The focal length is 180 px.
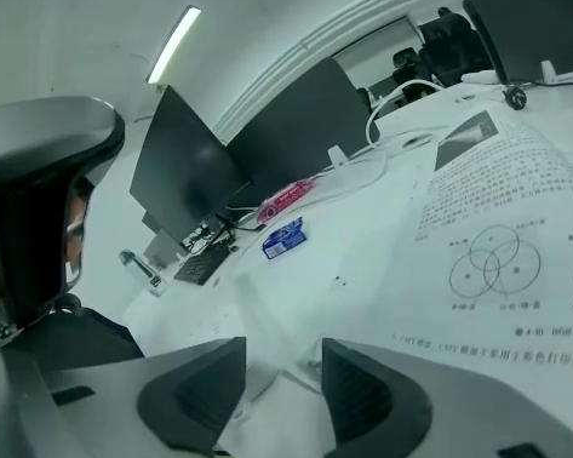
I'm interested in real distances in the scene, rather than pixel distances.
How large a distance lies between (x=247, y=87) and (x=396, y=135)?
3.142 m

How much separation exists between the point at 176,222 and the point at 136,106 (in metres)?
3.613

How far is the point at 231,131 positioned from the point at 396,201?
4.025 metres

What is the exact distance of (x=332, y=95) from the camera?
15.58 inches

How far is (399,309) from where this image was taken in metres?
0.106

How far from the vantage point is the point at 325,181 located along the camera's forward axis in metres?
0.461

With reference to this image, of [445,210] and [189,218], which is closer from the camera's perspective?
[445,210]

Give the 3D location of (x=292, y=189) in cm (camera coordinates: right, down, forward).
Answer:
(1.6, -10.3, 47.7)

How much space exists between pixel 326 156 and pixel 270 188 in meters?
0.211

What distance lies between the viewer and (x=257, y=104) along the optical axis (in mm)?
3091

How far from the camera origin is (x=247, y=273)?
0.999 feet

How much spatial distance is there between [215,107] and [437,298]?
398.2 cm

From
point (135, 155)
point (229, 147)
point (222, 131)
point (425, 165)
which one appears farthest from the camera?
point (222, 131)

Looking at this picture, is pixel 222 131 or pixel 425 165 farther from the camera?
pixel 222 131

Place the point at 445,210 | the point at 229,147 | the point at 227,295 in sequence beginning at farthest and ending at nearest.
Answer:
the point at 229,147 > the point at 227,295 > the point at 445,210

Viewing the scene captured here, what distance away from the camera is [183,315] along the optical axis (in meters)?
0.325

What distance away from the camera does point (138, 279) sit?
1.787ft

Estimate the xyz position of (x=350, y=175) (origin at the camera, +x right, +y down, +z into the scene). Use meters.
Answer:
(0.138, -0.118, 0.383)

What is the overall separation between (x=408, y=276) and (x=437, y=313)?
38 millimetres

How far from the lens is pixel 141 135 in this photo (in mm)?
2684

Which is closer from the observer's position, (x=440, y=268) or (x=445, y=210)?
(x=440, y=268)

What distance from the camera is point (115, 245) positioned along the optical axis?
73.90 inches

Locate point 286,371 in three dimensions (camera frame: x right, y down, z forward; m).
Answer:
(0.001, 0.107, 0.115)
